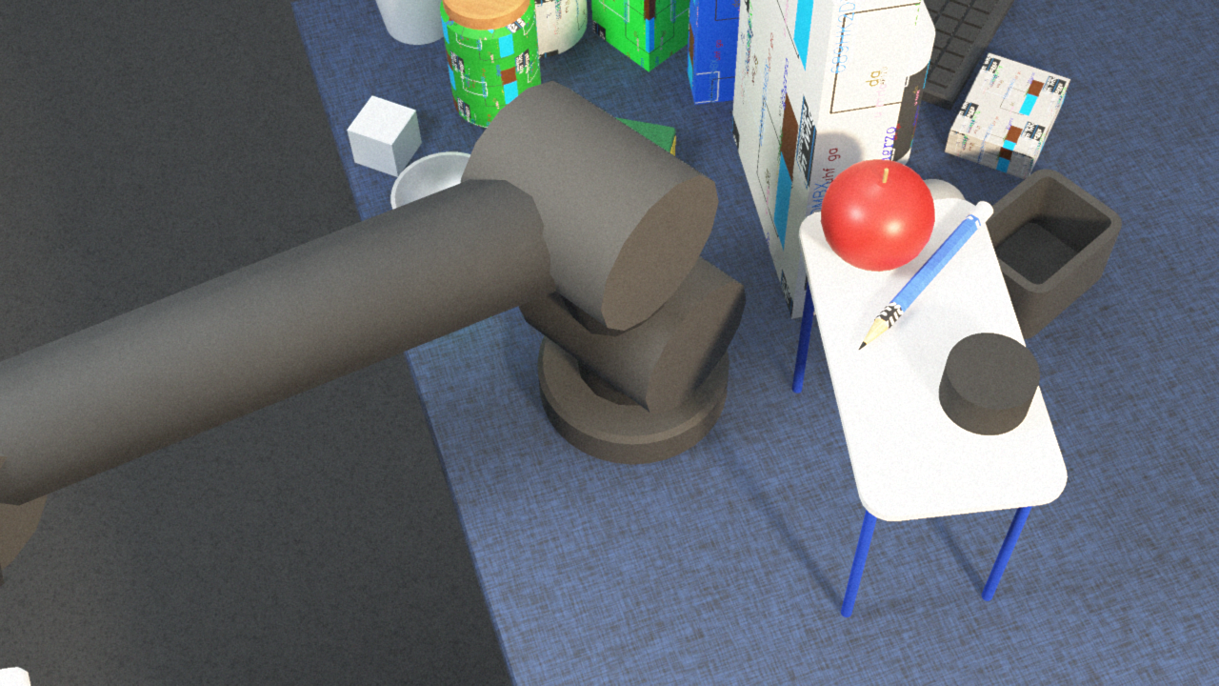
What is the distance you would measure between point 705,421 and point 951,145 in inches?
13.02

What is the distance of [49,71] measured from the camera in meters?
2.245

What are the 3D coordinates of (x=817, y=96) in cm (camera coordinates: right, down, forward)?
(12.8, -15.1, 94.1)

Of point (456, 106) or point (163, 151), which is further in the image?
point (163, 151)

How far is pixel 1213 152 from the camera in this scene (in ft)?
3.959

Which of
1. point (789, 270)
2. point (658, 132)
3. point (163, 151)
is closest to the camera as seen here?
point (789, 270)

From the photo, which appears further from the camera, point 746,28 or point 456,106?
point 456,106

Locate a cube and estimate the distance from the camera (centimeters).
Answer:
[385, 136], 118.1 centimeters

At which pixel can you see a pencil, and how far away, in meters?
(928,272), 0.919 meters

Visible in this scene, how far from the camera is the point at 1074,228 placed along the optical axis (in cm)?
113.6

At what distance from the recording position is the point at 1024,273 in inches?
44.86

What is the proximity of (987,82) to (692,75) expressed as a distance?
234mm

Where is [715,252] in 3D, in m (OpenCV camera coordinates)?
(0.080, -0.068, 1.160)

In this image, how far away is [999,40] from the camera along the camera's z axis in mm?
1281

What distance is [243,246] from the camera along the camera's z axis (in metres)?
2.053

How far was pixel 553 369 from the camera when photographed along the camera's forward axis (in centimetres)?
106.1

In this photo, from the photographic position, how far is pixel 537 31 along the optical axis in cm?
124.7

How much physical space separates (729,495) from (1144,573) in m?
0.275

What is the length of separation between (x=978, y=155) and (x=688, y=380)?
1.139 ft
